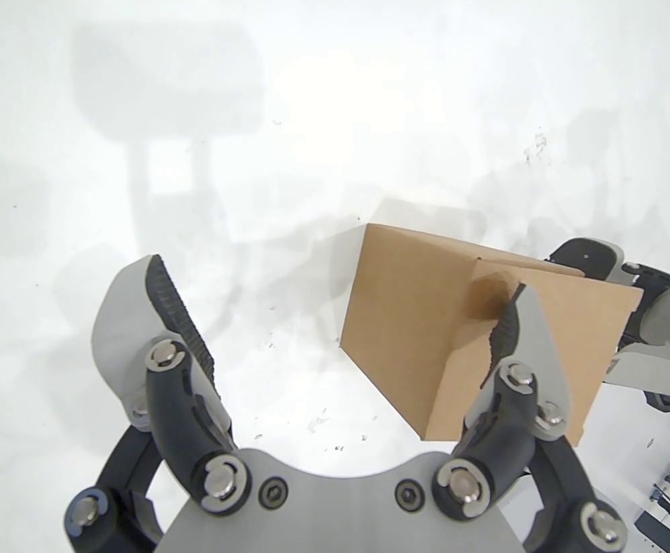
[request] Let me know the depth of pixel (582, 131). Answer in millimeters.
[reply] 237
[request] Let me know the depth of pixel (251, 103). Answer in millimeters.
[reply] 140
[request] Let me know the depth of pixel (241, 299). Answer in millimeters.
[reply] 168
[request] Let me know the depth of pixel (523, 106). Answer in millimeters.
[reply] 205
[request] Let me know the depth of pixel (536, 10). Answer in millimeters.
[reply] 185
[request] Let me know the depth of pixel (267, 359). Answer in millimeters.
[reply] 186
